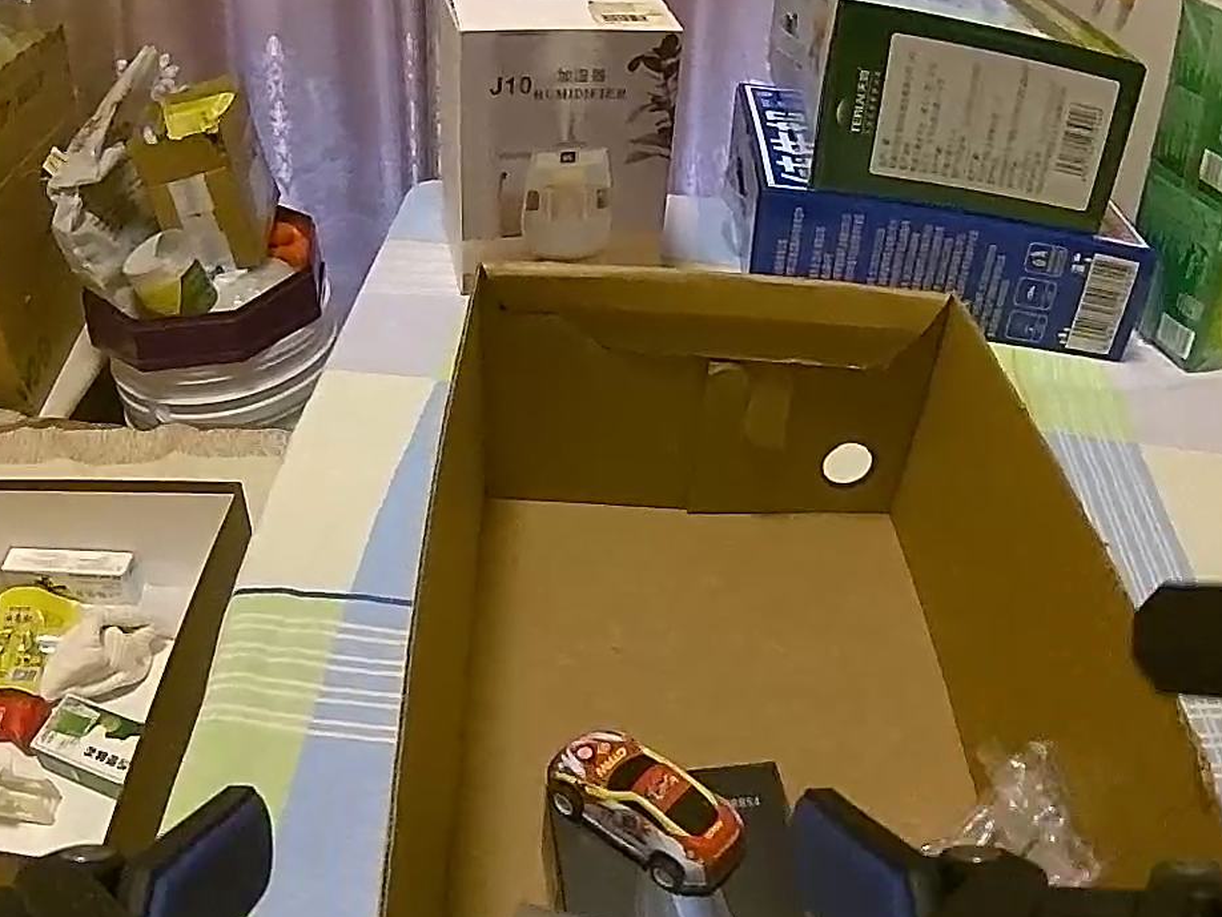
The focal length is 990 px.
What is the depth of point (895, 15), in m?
0.476
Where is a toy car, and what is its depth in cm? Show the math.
Location: (666, 821)
Opposite edges: (619, 849), (677, 766)
Span in the image = √((677 - 619)² + (849 - 766)²) = 101 px
Real span ≈ 3.1 cm
Distance = focal length · real span / span in the image = 990 · 3.1 / 101 = 30.4 cm
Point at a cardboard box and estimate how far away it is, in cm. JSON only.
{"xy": [940, 83], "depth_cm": 50.0}
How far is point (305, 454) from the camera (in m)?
0.515
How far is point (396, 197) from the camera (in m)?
1.615
